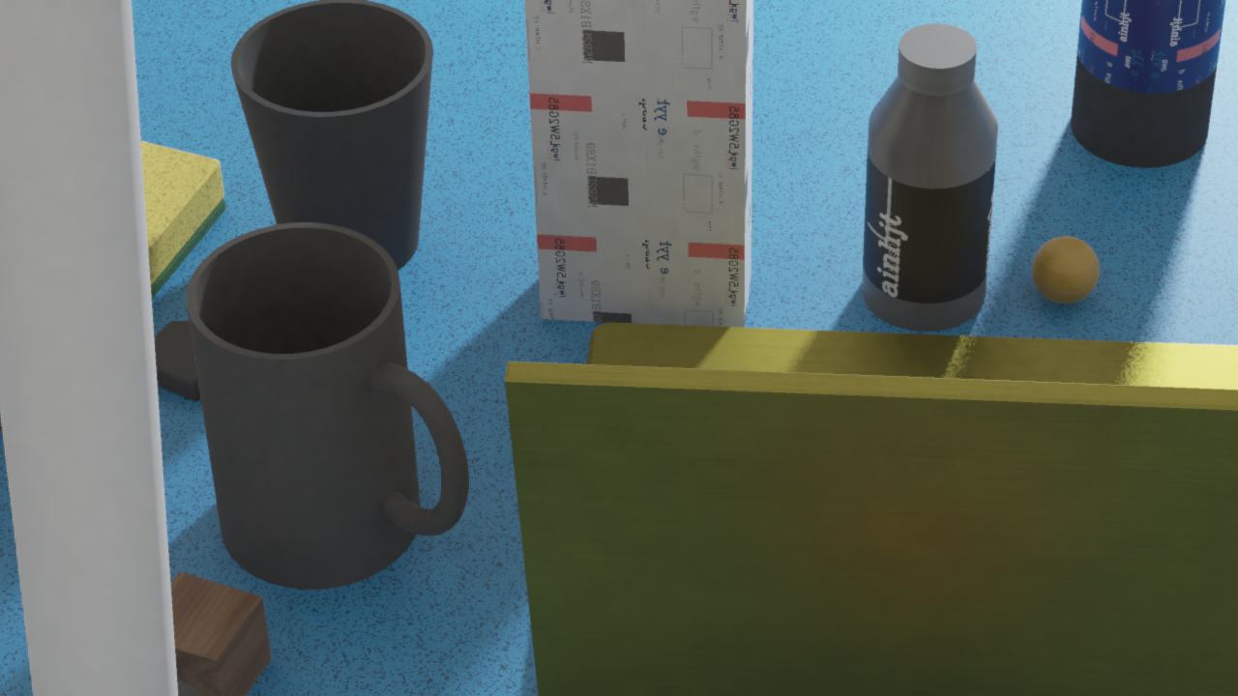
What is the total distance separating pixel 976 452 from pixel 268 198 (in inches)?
18.31

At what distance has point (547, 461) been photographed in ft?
3.12

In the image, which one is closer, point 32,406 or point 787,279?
point 32,406

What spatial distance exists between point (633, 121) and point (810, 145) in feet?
0.57

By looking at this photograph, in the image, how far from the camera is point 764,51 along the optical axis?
1.38 metres

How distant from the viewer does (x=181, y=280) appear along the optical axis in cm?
126.3

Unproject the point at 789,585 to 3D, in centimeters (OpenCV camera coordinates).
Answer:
(5.6, 7.8, 99.5)

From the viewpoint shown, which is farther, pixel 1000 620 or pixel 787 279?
pixel 787 279

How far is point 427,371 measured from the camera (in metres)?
1.22

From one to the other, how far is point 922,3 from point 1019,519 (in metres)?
0.50

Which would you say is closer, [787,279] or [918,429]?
[918,429]

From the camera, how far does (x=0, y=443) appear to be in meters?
1.19

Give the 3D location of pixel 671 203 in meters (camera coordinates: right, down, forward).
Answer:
(0.021, -0.057, 1.191)

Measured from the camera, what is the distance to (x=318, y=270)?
1118mm

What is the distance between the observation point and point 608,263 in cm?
121.4

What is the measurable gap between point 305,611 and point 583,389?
237 mm

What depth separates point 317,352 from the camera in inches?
41.44
